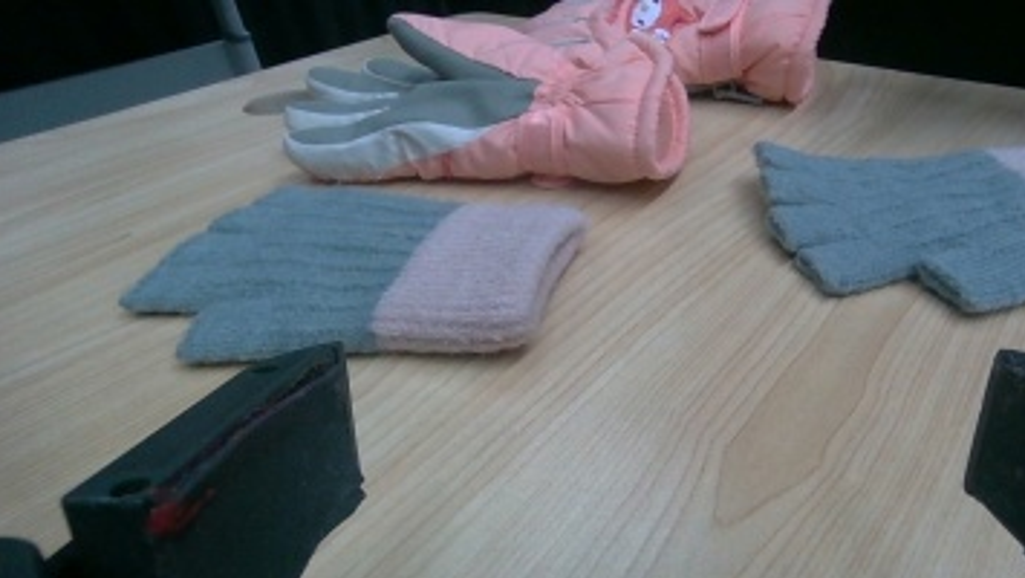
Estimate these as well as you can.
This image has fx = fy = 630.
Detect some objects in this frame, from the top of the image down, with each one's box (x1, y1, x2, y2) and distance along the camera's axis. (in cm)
1. pink padded ski glove: [286, 14, 690, 182], 28.2 cm
2. gray pink knit glove: [121, 188, 586, 364], 22.9 cm

